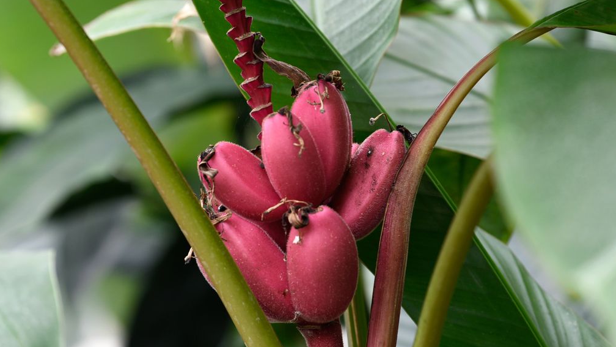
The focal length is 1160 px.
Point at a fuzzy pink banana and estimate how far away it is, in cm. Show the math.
Pixel: (327, 125)
Endpoints: (319, 74), (336, 188)
Apparent size = √((336 - 319)² + (188 - 74)²) = 115 px
Physical size ≈ 6.6 cm
Distance from the camera = focal length · physical size / apparent size = 1160 · 6.6 / 115 = 66.6 cm
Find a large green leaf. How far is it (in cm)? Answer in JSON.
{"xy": [497, 327], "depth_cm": 71.3}
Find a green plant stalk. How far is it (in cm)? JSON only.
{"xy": [396, 281], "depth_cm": 62.3}
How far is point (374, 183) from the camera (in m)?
0.650
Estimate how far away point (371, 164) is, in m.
0.656
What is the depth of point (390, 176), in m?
0.645
